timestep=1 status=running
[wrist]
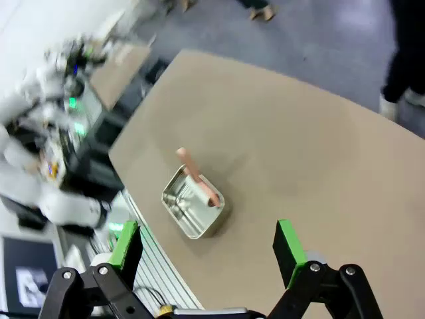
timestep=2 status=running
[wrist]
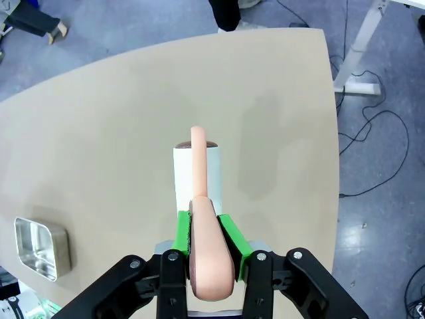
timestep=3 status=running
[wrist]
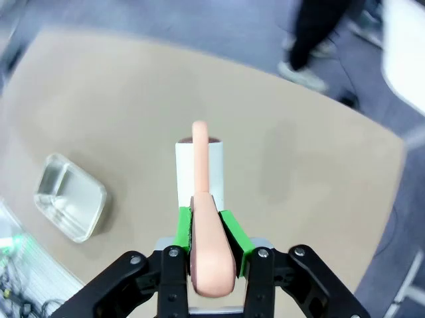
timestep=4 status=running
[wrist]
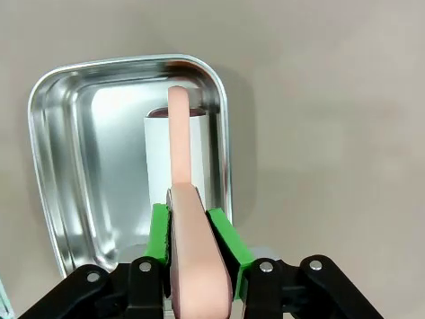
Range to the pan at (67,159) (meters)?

0.235

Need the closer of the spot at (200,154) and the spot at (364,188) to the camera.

spot at (200,154)

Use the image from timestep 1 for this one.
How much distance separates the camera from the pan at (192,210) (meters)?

0.633

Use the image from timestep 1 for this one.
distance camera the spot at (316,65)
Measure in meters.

1.538

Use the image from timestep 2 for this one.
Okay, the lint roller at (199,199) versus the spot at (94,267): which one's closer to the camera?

lint roller at (199,199)

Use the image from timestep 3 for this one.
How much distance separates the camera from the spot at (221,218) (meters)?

0.143

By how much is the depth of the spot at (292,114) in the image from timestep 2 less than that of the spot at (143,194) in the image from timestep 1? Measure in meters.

0.437

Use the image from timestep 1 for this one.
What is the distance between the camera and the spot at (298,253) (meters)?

0.102

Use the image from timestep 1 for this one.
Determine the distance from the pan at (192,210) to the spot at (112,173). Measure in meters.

1.688

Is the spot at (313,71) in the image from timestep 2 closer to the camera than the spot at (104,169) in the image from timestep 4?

Nope

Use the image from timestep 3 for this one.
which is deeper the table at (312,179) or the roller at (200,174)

table

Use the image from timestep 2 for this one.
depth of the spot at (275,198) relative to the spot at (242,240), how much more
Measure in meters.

0.217

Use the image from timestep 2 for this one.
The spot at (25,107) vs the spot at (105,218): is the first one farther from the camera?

Yep

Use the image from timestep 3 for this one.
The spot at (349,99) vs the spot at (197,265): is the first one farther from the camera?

Yep

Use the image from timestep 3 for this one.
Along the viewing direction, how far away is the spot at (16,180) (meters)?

0.520

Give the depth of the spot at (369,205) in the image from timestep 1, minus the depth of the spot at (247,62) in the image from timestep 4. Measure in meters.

0.150

